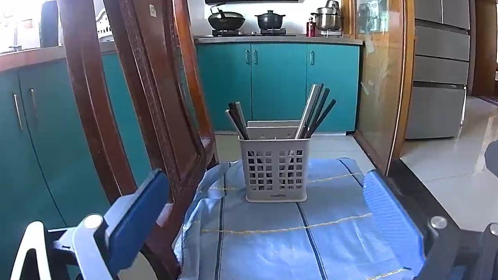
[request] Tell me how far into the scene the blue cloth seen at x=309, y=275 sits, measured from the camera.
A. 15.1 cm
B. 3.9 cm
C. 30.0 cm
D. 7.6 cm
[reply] C.
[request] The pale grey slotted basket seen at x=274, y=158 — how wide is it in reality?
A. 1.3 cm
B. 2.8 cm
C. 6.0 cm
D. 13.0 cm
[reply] D.
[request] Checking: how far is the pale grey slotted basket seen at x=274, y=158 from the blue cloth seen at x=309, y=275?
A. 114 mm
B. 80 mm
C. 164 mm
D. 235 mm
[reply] D.
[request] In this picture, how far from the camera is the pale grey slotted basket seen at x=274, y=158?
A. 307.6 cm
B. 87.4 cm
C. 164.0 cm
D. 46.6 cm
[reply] D.
